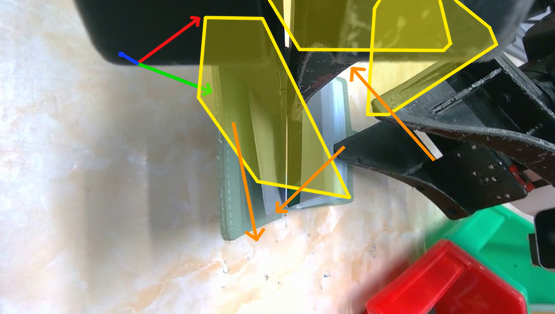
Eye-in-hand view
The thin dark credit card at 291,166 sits 14.6 centimeters from the camera.
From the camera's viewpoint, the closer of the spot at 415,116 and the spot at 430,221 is the spot at 415,116.
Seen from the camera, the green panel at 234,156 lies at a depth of 11.6 centimeters.
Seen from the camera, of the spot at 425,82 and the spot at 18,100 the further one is the spot at 425,82.
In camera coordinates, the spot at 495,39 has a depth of 3.2 centimeters.
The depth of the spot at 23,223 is 11.6 centimeters.
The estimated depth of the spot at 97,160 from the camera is 13.3 centimeters.
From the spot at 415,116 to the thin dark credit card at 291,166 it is 7.8 centimeters.
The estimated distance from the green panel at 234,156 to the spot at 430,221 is 27.4 centimeters.
